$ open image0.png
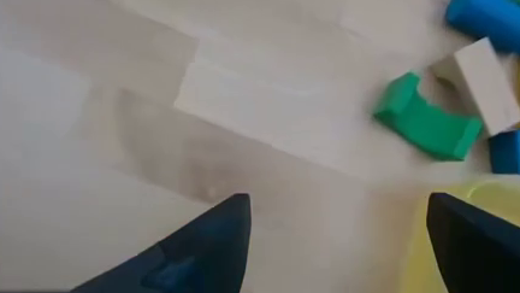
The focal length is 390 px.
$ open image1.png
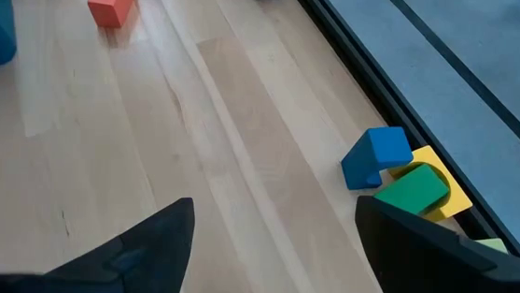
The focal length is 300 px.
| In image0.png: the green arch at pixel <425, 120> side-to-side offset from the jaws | 65mm right |
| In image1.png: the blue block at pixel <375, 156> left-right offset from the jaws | 89mm right |
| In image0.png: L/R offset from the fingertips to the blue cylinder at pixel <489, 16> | 112mm right |
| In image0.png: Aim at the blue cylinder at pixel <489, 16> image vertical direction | up |
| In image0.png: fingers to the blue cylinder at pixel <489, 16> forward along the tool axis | 181mm |
